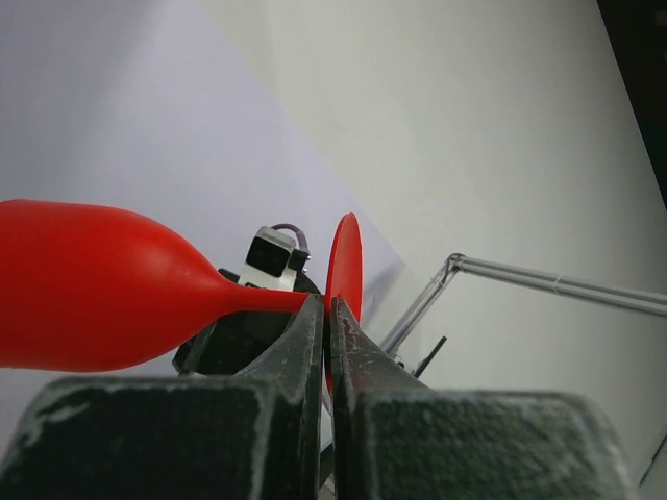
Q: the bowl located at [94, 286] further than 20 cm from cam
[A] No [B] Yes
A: A
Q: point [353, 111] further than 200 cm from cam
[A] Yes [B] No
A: B
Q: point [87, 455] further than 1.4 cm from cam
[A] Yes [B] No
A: A
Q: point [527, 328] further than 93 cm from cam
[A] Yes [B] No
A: A
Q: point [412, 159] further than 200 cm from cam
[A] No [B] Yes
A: A
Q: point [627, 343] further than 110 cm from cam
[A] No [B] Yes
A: B
